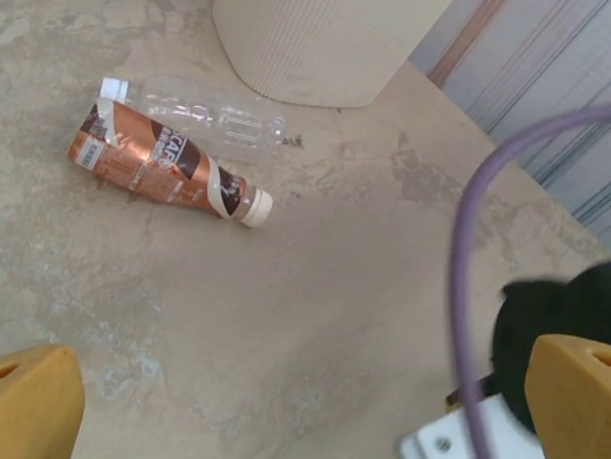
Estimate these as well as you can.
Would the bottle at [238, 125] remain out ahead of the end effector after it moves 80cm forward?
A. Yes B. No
B
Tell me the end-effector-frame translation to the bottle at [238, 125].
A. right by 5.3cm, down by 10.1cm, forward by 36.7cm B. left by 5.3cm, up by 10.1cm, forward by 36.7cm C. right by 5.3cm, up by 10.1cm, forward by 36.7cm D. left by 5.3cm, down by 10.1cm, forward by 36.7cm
D
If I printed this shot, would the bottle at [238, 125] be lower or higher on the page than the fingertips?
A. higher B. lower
A
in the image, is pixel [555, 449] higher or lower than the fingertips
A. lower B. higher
A
